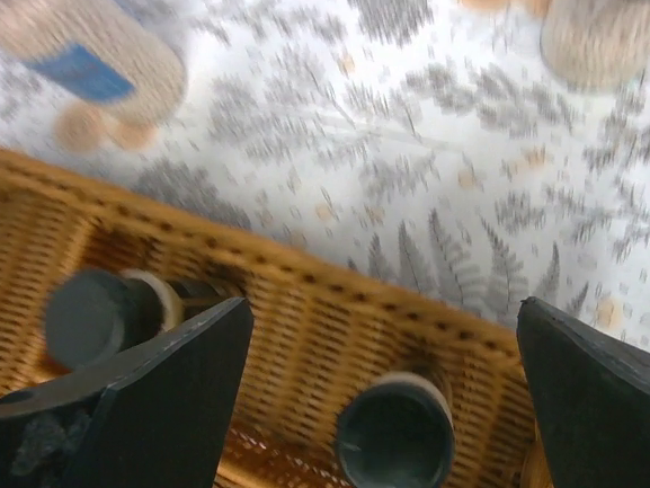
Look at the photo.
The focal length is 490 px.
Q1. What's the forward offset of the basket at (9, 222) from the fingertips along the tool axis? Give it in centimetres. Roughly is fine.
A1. 13 cm

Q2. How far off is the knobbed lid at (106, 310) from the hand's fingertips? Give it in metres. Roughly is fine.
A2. 0.11 m

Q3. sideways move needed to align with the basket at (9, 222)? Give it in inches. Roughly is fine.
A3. 10 in to the left

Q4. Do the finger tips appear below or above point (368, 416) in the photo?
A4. above

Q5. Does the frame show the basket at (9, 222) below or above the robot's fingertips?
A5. above

